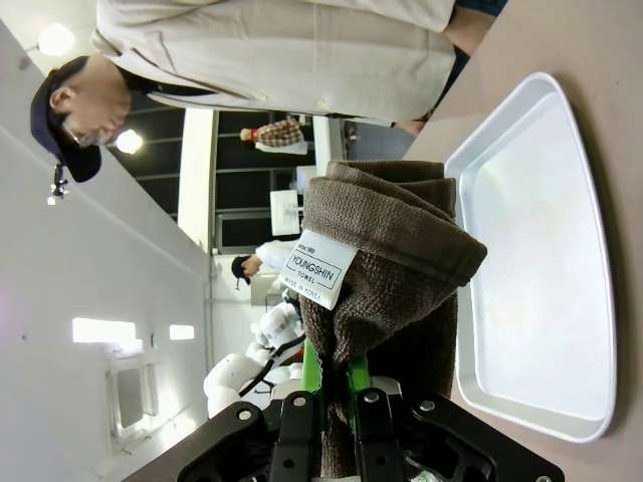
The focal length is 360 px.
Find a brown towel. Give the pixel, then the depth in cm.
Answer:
(387, 260), 10.5 cm

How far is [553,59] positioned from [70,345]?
106.11 inches

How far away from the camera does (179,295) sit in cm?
447.0

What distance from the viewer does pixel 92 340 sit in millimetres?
2292

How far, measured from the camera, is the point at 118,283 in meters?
2.839

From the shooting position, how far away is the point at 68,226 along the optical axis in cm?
210.0

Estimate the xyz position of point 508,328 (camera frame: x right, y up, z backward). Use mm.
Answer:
(233, -100, -409)

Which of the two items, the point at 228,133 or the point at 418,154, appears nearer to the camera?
the point at 418,154

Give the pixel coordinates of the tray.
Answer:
(543,260)

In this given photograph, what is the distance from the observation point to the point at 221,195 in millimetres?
5292

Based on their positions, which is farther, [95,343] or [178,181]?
[178,181]

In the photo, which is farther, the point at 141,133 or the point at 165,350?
the point at 141,133

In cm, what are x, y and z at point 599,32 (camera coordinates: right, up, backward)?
(24.3, 18.9, -21.1)

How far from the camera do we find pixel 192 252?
5.110 meters

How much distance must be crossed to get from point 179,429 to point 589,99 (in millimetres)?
4616

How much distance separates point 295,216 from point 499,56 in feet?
15.774

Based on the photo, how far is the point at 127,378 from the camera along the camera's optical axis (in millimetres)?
2756

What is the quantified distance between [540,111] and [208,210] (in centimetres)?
521.9

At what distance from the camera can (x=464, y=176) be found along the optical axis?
0.510 m
